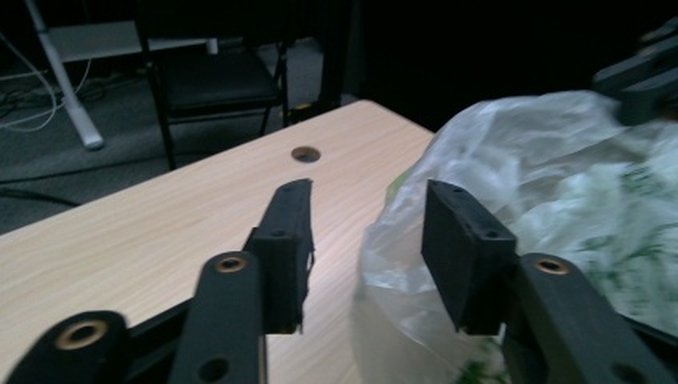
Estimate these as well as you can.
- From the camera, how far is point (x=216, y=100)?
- The depth is 115.4 cm.
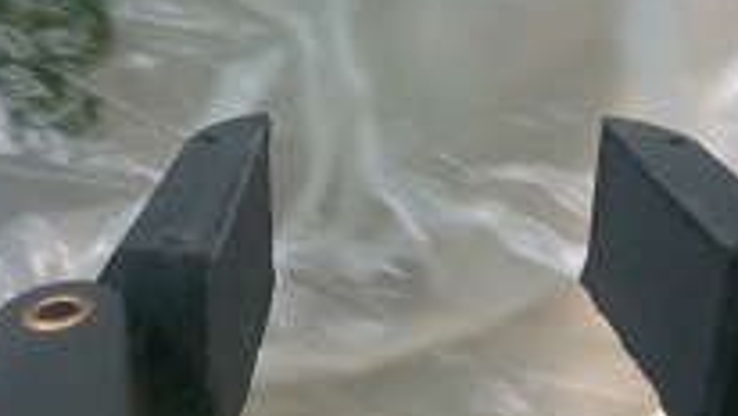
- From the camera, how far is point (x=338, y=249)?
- The depth is 15.5 cm.
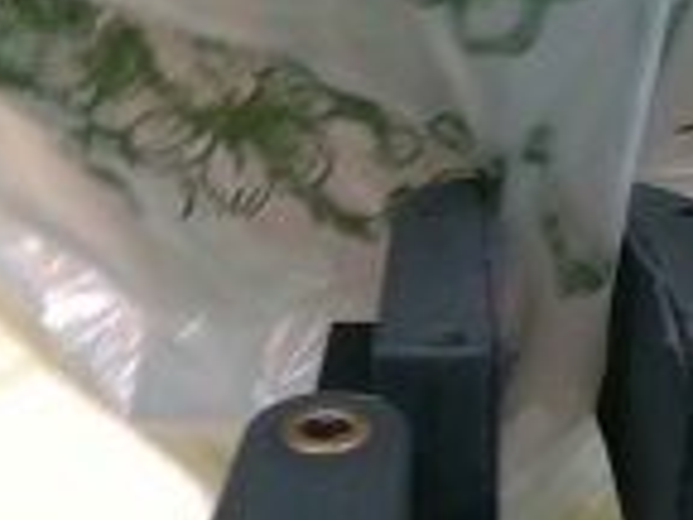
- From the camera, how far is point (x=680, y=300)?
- The depth is 8.3 cm.
